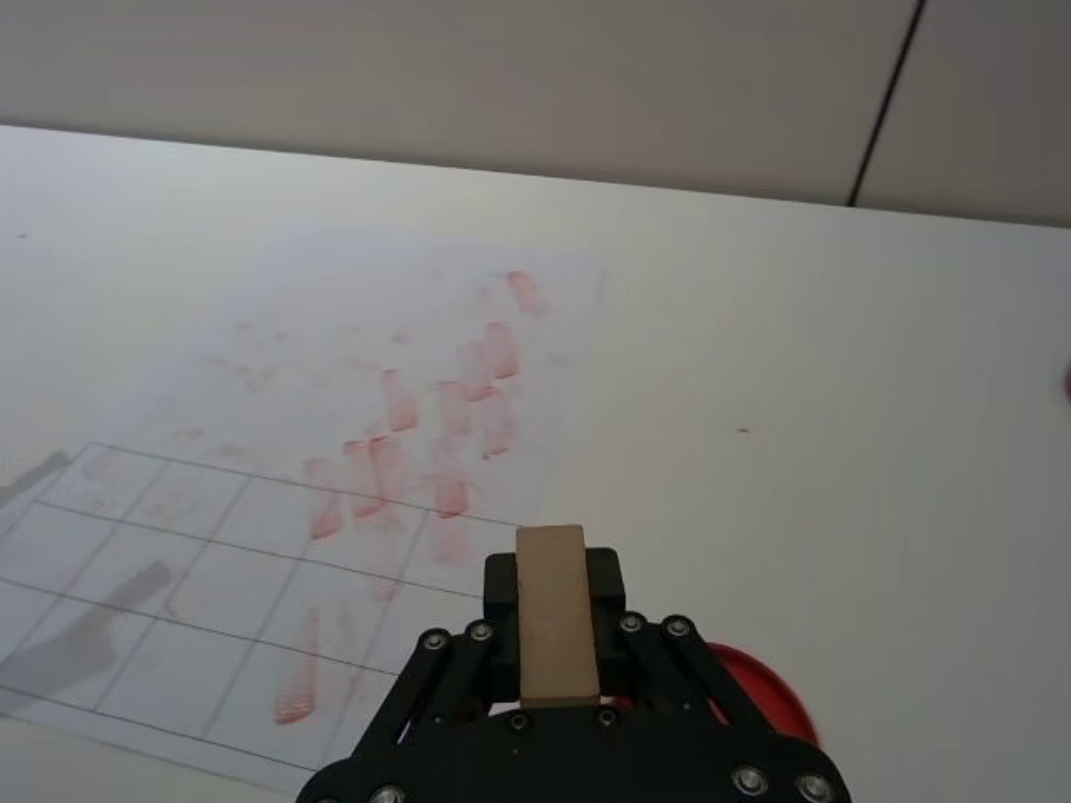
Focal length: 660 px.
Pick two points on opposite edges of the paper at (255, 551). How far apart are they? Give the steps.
True span ≈ 29.9 cm
Edge pixels: (83, 731), (541, 255)
Span in pixels = √((541 − 83)² + (731 − 255)²) = 661 px
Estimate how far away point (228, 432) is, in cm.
29.7
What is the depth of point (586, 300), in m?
0.359
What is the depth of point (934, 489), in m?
0.274
